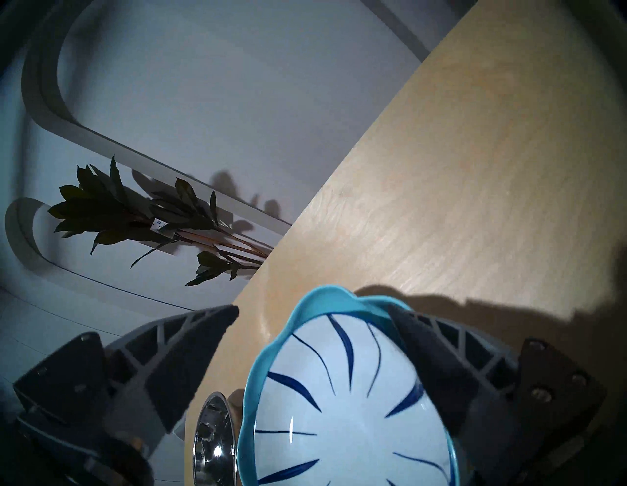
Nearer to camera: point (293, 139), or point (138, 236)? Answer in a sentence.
I'd say point (138, 236).
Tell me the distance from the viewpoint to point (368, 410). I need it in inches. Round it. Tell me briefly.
Around 6 inches.
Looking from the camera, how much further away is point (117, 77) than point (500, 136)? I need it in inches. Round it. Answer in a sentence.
The gap is 34 inches.
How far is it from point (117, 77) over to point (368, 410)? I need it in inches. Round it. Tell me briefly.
Close to 67 inches.
